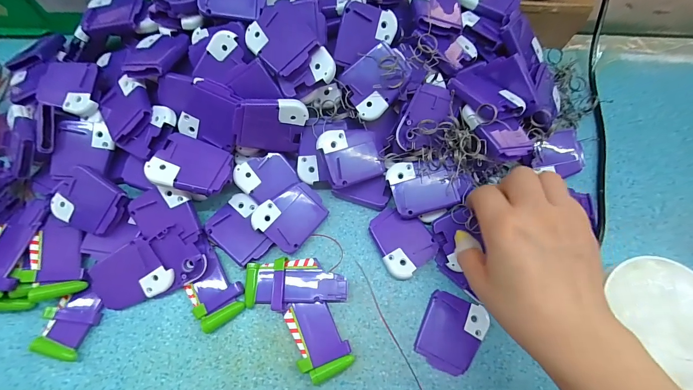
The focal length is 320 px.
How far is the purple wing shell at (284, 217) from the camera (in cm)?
30.2
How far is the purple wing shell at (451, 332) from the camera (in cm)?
27.8
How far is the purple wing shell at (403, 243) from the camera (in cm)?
30.4
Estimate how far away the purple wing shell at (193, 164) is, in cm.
28.6
